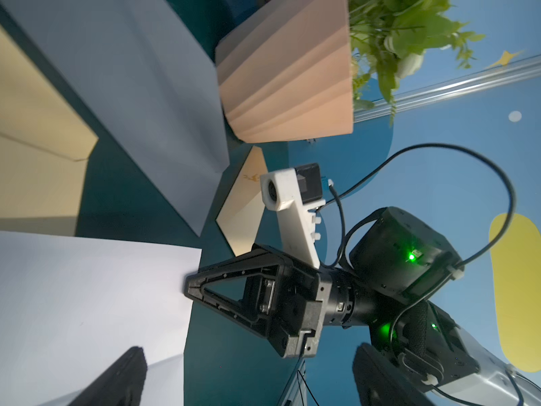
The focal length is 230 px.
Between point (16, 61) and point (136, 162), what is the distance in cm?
8.8

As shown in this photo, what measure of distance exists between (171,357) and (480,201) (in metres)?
0.767

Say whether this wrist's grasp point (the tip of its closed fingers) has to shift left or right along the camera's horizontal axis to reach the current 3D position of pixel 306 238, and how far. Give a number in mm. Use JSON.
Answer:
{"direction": "right", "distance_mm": 35}

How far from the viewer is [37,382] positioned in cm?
11.1

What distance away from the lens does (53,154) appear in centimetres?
13.5

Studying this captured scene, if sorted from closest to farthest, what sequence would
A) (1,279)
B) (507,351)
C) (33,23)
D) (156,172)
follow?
(1,279), (33,23), (156,172), (507,351)

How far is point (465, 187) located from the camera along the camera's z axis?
2.096 ft

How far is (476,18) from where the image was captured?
19.35 inches

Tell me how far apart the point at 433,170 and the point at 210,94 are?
0.628 m

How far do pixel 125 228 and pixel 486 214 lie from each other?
791 mm

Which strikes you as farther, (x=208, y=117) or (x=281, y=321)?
(x=208, y=117)

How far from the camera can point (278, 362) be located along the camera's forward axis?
0.497 metres

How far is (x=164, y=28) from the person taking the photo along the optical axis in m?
0.249

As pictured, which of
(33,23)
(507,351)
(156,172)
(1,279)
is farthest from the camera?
(507,351)

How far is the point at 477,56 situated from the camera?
1.891 ft

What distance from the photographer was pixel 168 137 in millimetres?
236

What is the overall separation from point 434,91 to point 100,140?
0.786 metres

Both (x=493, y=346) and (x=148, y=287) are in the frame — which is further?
(x=493, y=346)

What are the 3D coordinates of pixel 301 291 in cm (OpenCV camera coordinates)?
(2.2, 6.3, 16.9)

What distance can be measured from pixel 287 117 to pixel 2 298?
1.033 feet

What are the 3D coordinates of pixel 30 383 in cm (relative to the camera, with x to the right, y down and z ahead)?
(-13.5, 9.4, 10.9)

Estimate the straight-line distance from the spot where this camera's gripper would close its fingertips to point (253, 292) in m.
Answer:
0.093

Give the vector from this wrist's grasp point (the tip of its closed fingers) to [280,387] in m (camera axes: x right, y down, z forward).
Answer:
(0.029, 0.336, 0.403)

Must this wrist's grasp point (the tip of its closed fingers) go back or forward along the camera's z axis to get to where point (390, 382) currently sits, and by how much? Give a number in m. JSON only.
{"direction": "back", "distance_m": 0.021}

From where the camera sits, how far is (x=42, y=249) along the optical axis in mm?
117

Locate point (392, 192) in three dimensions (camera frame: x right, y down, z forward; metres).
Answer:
(0.344, -0.025, 0.686)

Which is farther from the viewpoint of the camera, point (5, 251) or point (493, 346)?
point (493, 346)
